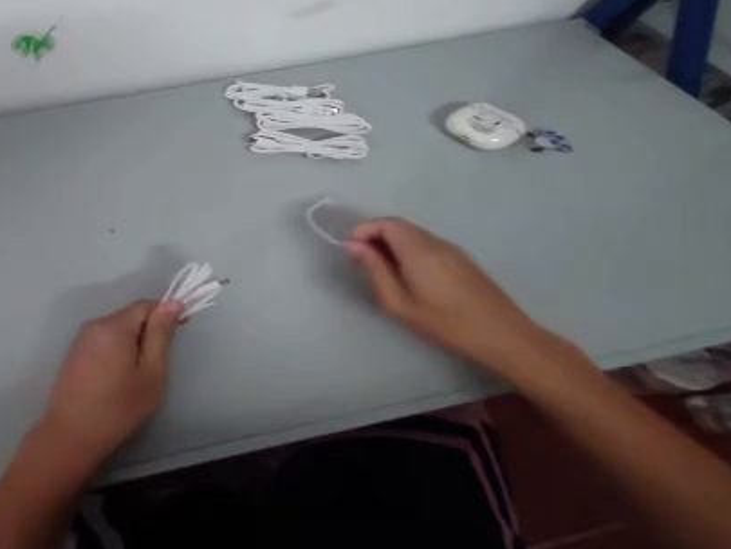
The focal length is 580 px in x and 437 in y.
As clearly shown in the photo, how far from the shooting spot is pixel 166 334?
38.6cm

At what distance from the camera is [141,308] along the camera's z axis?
0.392m

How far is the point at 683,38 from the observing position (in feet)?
2.292

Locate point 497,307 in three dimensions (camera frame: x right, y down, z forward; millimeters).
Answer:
(69, 20, 428)

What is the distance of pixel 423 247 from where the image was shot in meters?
0.422

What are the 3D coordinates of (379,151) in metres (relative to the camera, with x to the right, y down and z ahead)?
(0.032, -0.221, 0.883)

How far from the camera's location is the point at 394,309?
0.441 meters

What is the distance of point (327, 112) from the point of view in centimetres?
55.9

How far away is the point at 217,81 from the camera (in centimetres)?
54.0

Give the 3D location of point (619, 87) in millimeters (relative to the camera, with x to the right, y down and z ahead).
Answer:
(268, -272, 746)

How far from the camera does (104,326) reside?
0.370m

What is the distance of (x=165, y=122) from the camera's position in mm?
506
